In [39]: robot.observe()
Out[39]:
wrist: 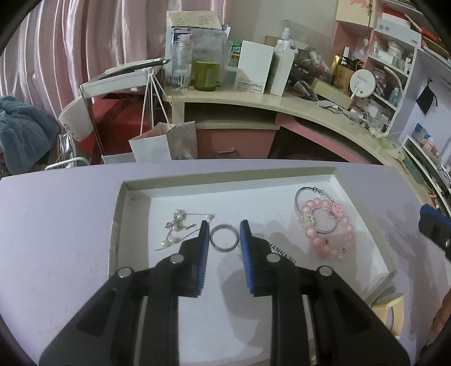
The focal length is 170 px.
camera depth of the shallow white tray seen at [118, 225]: 0.134 m
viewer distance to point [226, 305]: 0.120 m
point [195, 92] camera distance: 0.462 m
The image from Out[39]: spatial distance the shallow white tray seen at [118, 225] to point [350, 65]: 1.170 m
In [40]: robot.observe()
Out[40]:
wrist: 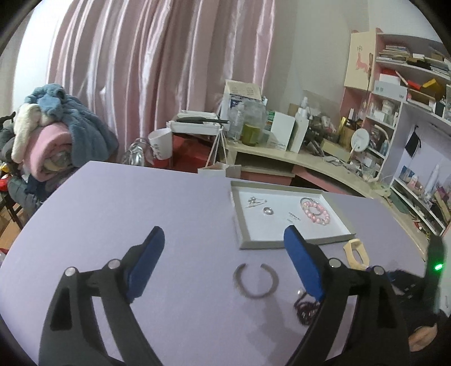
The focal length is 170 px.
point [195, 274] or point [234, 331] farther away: point [195, 274]
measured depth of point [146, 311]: 0.162 m
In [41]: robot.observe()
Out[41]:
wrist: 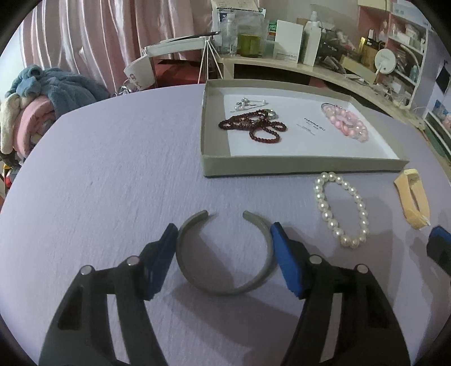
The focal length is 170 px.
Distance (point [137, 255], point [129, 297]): 0.071 m
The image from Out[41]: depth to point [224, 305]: 0.093 m
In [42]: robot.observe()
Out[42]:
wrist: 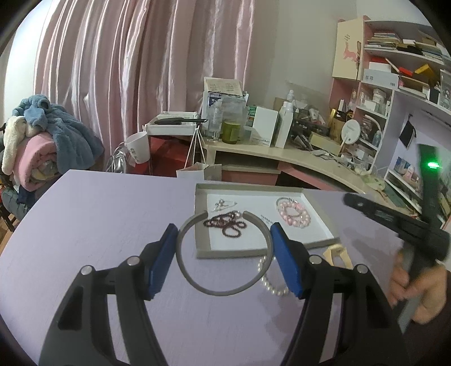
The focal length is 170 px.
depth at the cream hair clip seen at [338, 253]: 0.275 m
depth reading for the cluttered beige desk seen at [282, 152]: 0.819 m
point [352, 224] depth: 0.381 m
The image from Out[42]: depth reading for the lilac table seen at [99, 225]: 0.273 m
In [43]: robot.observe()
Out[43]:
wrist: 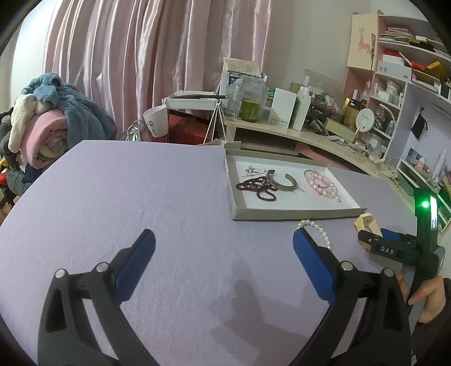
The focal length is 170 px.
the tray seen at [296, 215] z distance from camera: 0.256 m
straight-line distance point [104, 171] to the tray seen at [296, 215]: 0.376 m
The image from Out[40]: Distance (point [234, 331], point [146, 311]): 0.118 m
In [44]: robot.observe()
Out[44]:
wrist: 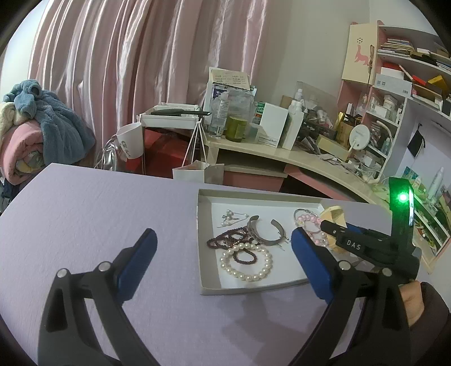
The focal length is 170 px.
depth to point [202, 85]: 0.846 m
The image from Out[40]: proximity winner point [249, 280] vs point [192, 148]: point [249, 280]
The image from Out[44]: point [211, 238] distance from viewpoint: 0.258 m
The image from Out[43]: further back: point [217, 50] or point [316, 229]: point [217, 50]
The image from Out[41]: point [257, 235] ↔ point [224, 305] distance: 0.056 m
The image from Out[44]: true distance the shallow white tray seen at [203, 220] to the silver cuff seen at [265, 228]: 0.110 m
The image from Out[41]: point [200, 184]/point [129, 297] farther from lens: point [200, 184]
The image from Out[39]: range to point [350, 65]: 0.603 m
